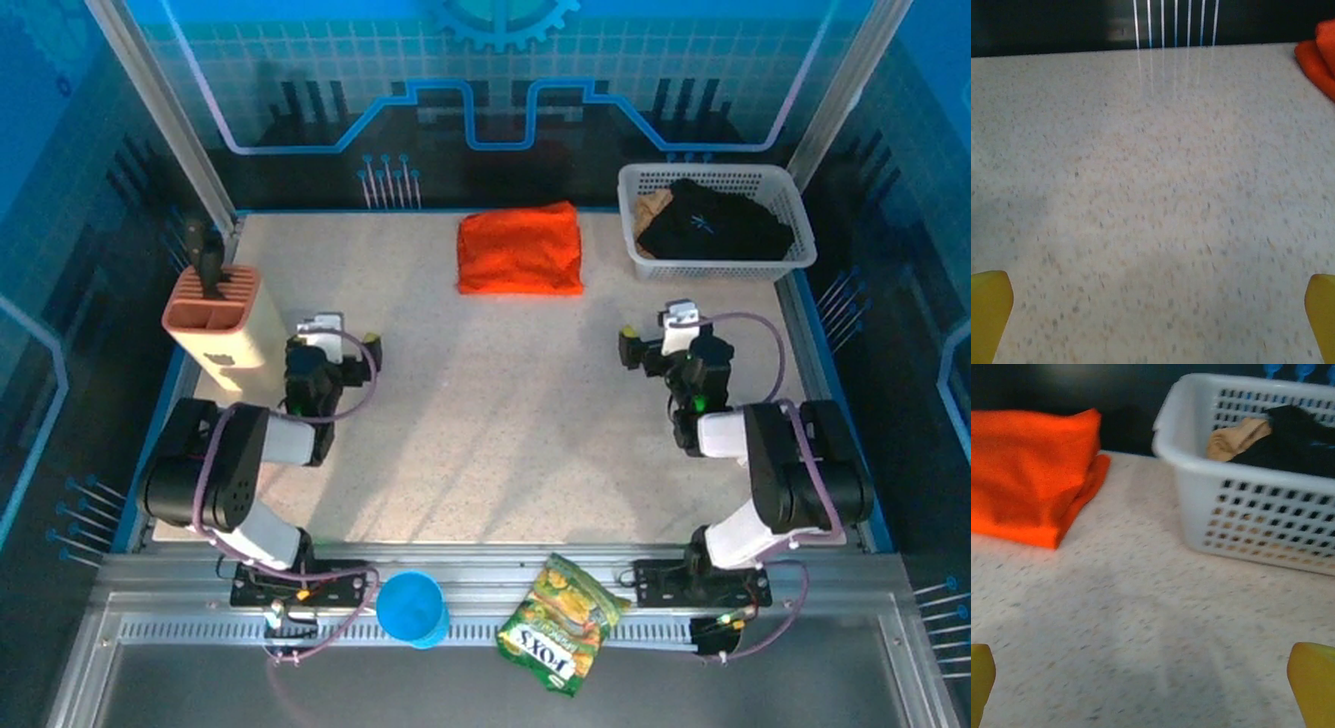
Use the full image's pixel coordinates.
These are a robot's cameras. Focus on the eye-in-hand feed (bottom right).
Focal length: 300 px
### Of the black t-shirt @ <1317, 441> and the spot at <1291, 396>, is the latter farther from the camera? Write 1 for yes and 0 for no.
1

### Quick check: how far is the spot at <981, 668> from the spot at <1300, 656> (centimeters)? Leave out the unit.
9.5

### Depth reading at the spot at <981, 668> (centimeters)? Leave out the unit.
8.4

